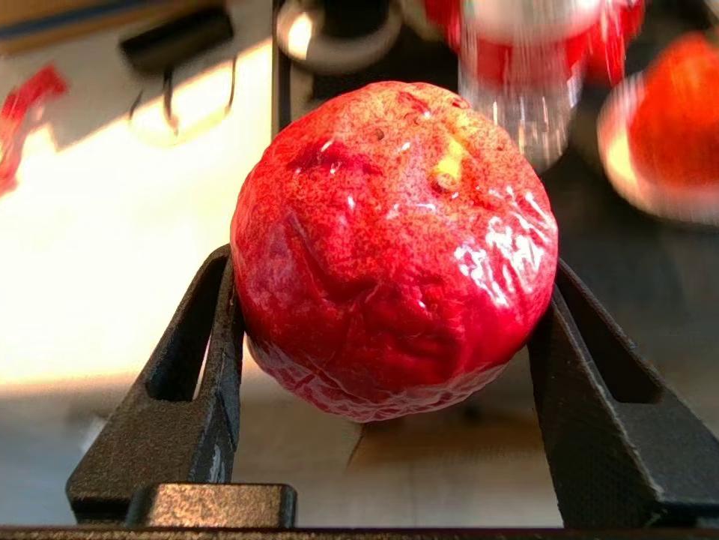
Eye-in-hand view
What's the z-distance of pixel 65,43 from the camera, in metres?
0.487
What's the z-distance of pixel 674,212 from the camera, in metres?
0.298
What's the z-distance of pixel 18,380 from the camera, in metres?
0.305
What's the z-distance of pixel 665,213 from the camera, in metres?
0.301
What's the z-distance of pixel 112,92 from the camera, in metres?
0.443
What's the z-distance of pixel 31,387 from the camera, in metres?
0.302
